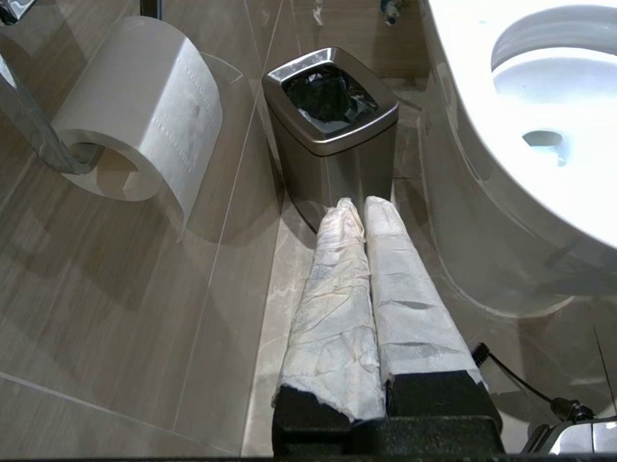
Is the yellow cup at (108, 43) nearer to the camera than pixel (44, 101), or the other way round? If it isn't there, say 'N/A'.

N/A

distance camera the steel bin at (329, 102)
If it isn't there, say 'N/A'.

30.2 inches

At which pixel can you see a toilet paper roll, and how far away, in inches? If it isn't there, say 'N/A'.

(146, 109), 9.6 inches

